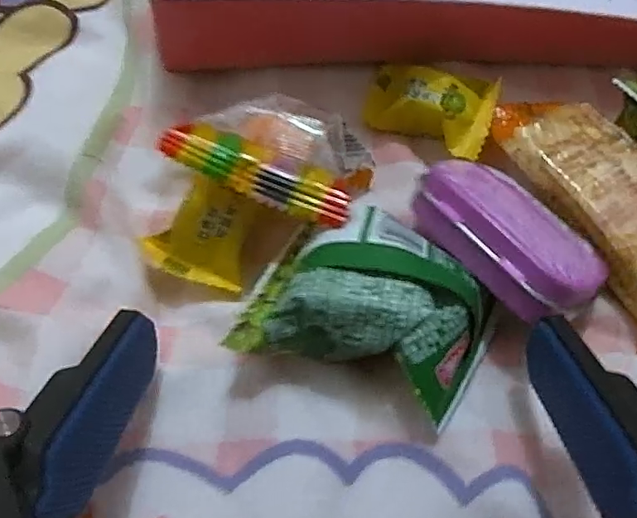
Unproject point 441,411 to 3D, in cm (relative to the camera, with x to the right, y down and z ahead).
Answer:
(2.8, 3.7, 11.4)

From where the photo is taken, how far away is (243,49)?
15.7 cm

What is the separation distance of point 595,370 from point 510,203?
5.8cm

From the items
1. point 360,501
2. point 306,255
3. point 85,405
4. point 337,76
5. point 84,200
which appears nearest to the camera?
point 85,405

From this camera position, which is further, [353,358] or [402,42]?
[402,42]

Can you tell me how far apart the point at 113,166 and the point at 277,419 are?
0.315 feet

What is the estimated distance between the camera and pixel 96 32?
177mm

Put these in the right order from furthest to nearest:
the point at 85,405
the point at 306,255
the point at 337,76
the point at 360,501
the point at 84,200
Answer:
the point at 337,76, the point at 84,200, the point at 306,255, the point at 360,501, the point at 85,405

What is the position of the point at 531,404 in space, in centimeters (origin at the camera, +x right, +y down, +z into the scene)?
(5.5, 4.0, 12.2)

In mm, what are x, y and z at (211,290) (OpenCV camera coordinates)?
(-30, 9, 142)

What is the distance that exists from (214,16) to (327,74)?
4.9 cm

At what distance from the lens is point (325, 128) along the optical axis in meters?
0.138

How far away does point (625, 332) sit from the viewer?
13.3 cm

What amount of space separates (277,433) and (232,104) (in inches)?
4.31

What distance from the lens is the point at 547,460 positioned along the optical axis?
11.3 centimetres

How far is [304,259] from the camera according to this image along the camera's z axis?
12.6 cm

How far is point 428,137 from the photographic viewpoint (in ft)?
0.552

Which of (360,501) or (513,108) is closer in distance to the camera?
(360,501)

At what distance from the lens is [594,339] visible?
5.22 inches

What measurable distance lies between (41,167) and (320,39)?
0.340ft

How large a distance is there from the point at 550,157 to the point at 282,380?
4.23 inches

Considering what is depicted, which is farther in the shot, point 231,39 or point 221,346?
point 231,39

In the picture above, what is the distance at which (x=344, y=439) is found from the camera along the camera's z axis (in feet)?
0.378
